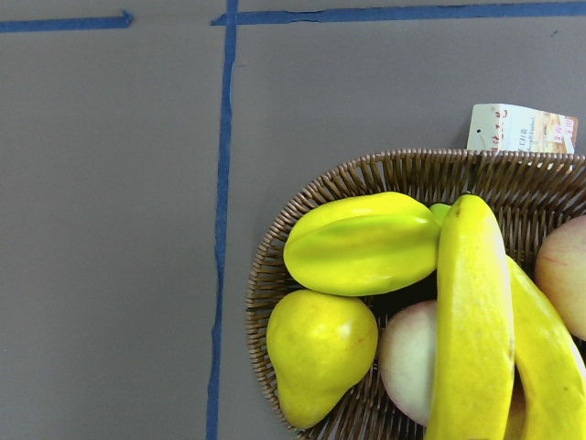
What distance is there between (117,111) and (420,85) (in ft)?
0.818

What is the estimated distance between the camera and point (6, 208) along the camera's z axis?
0.380 meters

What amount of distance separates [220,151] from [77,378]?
9.36 inches

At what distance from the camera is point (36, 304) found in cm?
37.9

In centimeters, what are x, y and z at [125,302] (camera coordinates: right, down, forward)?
(-14.5, 7.2, 36.5)

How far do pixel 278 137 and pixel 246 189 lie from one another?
4.9 cm

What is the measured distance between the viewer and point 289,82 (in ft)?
1.103

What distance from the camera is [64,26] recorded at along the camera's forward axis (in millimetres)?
366

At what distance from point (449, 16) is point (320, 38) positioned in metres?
0.097

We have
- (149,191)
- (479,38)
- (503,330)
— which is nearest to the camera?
(503,330)

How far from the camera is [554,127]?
302mm

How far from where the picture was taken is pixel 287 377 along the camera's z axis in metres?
0.263

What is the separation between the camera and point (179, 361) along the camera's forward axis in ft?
1.175

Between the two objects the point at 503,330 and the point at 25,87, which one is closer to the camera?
the point at 503,330

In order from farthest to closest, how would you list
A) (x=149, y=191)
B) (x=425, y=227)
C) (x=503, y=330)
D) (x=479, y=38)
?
(x=149, y=191), (x=479, y=38), (x=425, y=227), (x=503, y=330)

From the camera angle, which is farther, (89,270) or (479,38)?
(89,270)

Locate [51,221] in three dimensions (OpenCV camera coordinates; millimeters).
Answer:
(-214, 3, 374)

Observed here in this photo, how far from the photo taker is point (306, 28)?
33.3cm

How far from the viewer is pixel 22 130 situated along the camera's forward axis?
375 mm

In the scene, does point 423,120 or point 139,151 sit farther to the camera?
point 139,151

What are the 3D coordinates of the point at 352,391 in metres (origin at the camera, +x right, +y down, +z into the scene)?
(0.045, 0.132, 0.322)

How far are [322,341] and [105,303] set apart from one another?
21.4 cm

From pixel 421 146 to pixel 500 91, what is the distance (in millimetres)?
68
